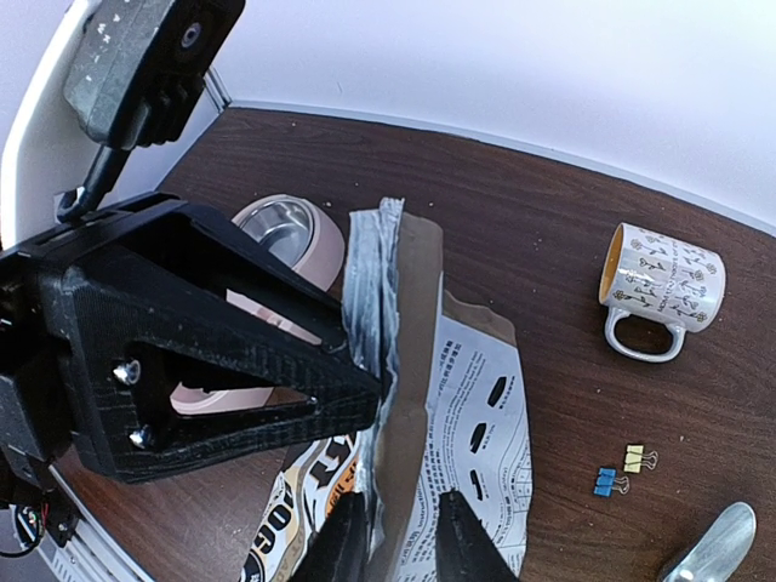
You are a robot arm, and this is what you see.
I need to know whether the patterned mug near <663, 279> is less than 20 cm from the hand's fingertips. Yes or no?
No
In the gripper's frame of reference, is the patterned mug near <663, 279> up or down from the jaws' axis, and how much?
Down 3.7 cm
